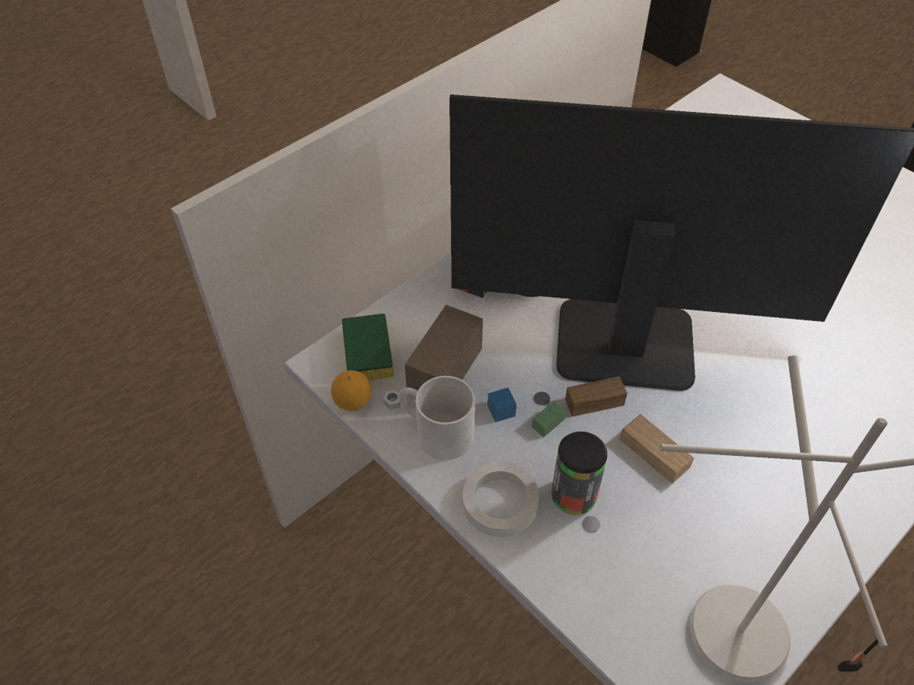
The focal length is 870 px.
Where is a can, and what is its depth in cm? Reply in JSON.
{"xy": [578, 472], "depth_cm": 113.9}
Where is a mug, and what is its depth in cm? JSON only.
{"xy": [443, 407], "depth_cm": 132.5}
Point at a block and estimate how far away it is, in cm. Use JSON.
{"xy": [548, 418], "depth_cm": 130.5}
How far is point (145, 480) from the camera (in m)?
2.274
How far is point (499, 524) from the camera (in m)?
1.196
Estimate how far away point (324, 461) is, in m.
2.135
